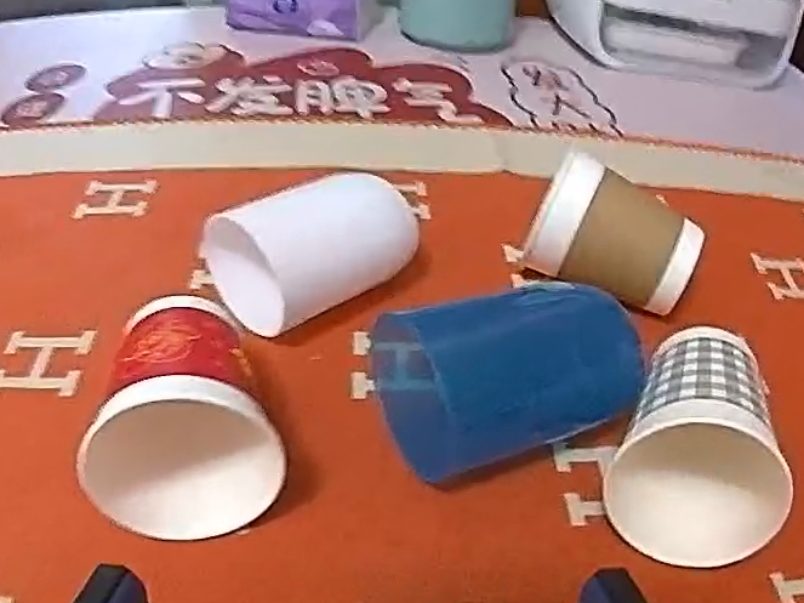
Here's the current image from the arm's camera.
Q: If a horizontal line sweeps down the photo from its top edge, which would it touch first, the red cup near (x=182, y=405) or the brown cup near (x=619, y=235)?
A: the brown cup
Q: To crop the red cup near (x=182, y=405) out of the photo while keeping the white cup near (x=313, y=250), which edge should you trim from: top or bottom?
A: bottom
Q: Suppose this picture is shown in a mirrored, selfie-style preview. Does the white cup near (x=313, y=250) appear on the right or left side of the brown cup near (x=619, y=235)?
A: right
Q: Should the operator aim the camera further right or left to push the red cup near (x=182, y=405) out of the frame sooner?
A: right
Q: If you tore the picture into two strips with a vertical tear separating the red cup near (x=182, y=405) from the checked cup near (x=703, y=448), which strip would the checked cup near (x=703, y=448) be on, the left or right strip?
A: right
